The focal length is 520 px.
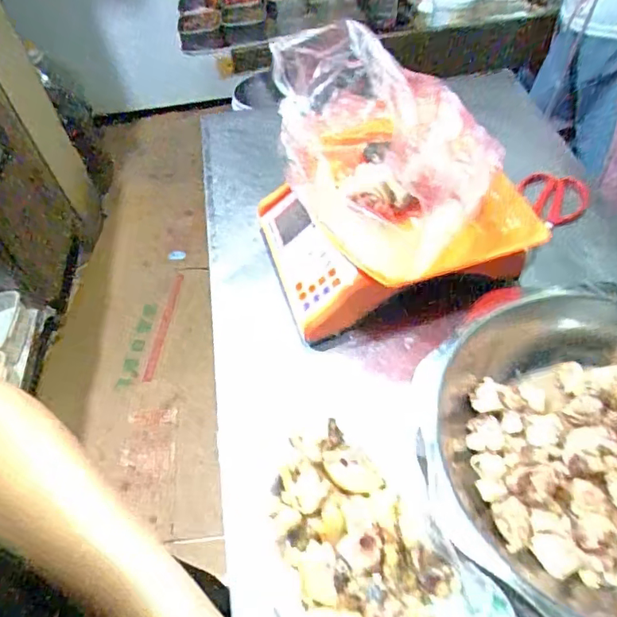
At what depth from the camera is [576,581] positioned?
0.46 m

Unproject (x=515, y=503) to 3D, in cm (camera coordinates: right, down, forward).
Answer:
(19.7, 18.6, 49.6)

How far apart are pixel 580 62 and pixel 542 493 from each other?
1038mm

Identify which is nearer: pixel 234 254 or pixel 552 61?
pixel 234 254

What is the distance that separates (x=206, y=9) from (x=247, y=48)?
5.32 inches

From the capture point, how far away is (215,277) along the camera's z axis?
775mm

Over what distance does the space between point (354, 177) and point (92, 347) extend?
4.924 ft

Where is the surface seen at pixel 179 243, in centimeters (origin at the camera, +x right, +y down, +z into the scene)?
(-50.9, -25.5, 205.6)

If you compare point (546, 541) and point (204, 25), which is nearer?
point (546, 541)

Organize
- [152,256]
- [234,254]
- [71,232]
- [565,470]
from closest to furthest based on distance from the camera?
[565,470] < [234,254] < [71,232] < [152,256]

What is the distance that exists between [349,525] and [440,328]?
258mm

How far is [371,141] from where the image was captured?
682mm

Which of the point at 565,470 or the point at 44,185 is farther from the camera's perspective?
the point at 44,185

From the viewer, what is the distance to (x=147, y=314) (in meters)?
1.85

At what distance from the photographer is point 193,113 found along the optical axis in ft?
8.17

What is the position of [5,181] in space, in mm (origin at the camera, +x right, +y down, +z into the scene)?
(-855, -357, 1470)

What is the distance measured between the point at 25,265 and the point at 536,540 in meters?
1.56

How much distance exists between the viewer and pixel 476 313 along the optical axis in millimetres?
600

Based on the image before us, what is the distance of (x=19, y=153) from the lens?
1.59m

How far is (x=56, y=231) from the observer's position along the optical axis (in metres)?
1.70

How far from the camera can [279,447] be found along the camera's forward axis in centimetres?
70.6

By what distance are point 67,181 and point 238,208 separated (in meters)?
1.20

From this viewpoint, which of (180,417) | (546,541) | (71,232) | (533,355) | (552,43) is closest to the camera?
(546,541)
